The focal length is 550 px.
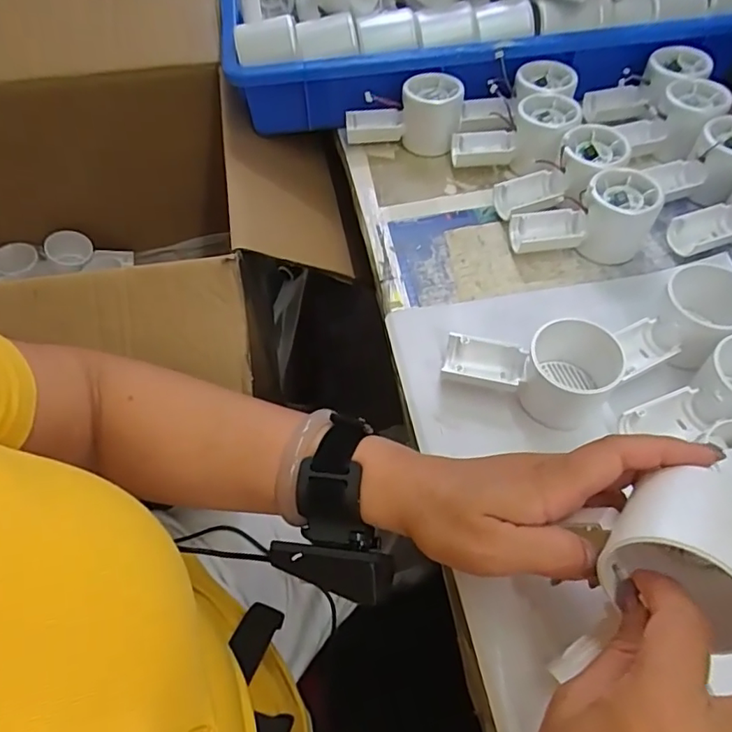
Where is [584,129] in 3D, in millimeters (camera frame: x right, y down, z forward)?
(193, -209, 484)

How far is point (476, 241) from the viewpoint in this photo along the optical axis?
1.598 feet

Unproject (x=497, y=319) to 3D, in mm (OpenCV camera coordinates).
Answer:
(106, -38, 442)

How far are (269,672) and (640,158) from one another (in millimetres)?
557

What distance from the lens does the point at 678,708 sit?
7.04 inches

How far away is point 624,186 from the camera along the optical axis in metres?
0.45

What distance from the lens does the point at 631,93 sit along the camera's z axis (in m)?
0.56

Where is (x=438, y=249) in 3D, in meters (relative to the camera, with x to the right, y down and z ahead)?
(0.064, -0.103, 0.483)

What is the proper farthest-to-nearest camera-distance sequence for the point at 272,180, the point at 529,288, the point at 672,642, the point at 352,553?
1. the point at 272,180
2. the point at 529,288
3. the point at 352,553
4. the point at 672,642

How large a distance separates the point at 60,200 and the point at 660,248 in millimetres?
731

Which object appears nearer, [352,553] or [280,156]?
[352,553]

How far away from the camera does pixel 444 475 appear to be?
289mm

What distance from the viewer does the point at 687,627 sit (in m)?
0.20

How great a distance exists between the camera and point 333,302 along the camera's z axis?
0.94 meters

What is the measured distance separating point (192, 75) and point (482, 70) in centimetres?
33.3

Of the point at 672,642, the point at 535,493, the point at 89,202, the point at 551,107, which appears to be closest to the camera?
the point at 672,642

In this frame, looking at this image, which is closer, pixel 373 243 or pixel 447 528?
pixel 447 528

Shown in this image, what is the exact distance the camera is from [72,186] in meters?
0.73

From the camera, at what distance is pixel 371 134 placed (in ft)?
1.81

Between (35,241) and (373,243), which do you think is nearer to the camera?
(373,243)

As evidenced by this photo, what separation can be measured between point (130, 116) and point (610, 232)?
560mm

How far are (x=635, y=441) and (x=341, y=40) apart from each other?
475mm

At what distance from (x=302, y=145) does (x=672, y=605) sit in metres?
0.55
